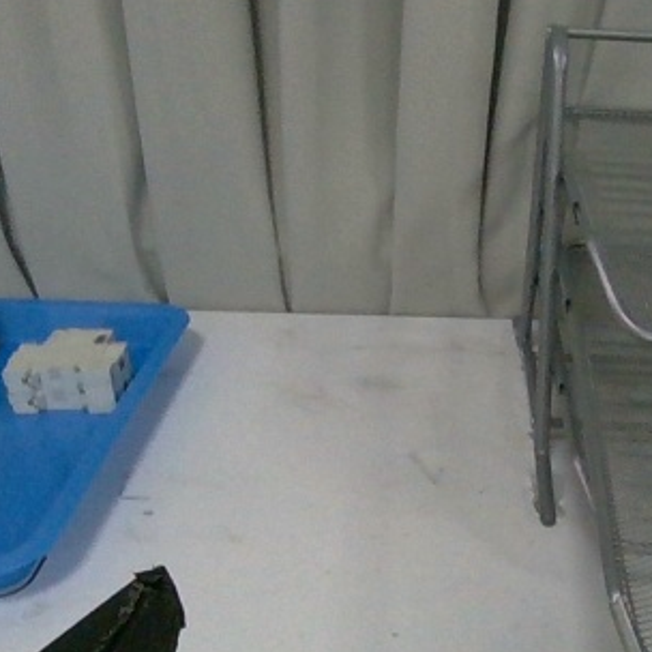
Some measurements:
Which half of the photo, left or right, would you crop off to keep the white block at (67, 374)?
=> right
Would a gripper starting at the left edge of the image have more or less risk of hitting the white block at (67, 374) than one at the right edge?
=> more
